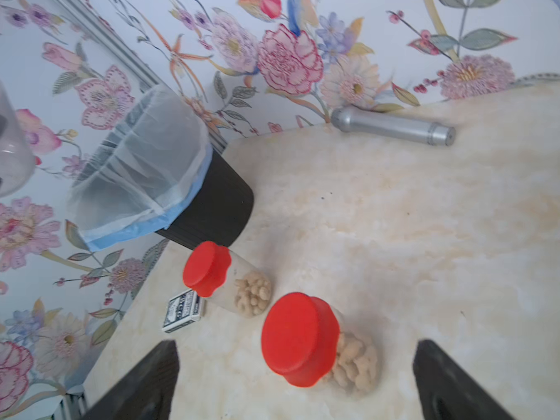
**Which way is the moldy peanuts at [355, 364], left or right of the gripper jaws? Answer in a sentence.**
For the moldy peanuts at [355, 364], it's right.

**Relative to the claw's center line in the wrist camera, how far up or down is the moldy peanuts at [355, 364]? Answer in a sentence.**
Move 7.3 inches down.

**Moving forward 3 inches along where it's aimed, does the hand stay short of the moldy peanuts at [355, 364]? Return a boolean.**
True

